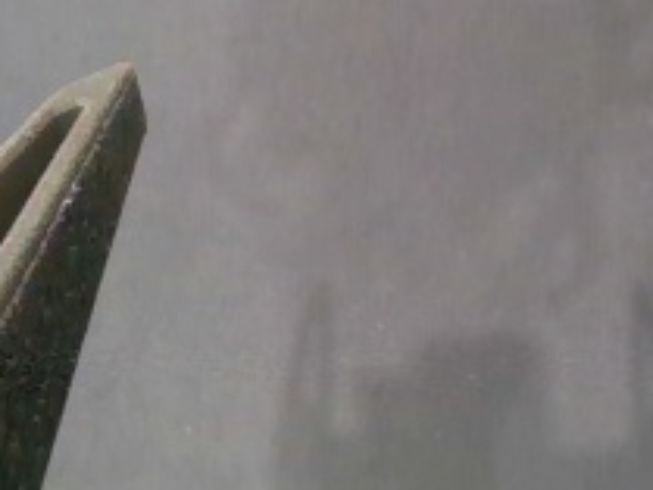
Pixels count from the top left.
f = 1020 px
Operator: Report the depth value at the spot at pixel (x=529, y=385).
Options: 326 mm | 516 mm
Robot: 326 mm
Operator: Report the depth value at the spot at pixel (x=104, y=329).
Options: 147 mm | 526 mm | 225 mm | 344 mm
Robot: 344 mm
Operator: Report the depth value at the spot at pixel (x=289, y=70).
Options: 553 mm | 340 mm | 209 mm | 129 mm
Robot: 340 mm
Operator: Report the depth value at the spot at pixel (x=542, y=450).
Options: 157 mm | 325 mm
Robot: 325 mm
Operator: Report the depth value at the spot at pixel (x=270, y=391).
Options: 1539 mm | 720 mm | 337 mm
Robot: 337 mm
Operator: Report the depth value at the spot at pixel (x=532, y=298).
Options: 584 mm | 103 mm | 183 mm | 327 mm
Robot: 327 mm
